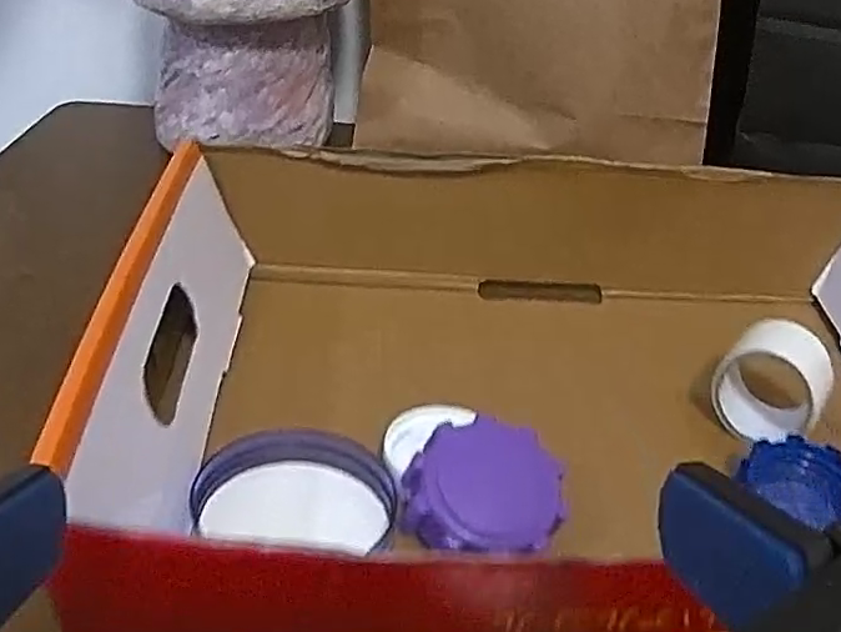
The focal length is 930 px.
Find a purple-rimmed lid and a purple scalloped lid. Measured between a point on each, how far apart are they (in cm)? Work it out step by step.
Purple-rimmed lid: at (292, 506), depth ≈ 29.9 cm
Purple scalloped lid: at (492, 497), depth ≈ 27.9 cm
Difference across the image ≈ 6.4 cm
Depth difference = 29.9 - 27.9 = 2.0 cm
Distance = sqrt(difference across the image^2 + depth difference^2) = sqrt(6.4^2 + 2.0^2) = 6.7 cm
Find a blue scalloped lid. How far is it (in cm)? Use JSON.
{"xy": [804, 485], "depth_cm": 29.7}
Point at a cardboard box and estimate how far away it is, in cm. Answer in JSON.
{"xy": [373, 628], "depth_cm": 22.3}
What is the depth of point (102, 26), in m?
0.638
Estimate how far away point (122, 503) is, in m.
0.256
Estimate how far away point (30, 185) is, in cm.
52.1
